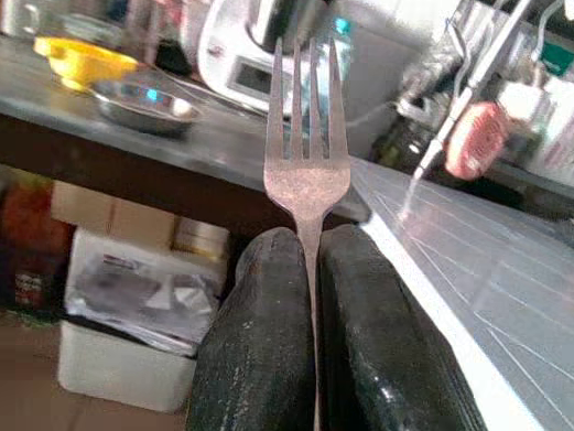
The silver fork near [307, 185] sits 11.9 cm from the camera.
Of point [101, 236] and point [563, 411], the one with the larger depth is point [101, 236].
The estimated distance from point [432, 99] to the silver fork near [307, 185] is 105.2 cm.
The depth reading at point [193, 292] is 104.6 cm.
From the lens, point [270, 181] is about 12.1 cm away.
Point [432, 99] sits 107.7 cm from the camera.
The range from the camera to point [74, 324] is 93.3 cm.
